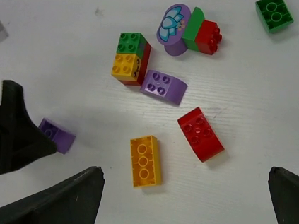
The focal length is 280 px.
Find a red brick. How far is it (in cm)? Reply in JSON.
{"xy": [200, 133], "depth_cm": 32.2}
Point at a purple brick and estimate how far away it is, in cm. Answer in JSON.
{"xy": [164, 85], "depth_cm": 37.0}
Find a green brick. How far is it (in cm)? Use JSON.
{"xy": [274, 12], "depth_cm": 35.0}
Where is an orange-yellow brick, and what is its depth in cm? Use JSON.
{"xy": [145, 160], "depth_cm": 36.2}
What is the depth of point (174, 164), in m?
0.363
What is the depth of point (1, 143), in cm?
28.8
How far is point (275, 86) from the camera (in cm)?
34.7
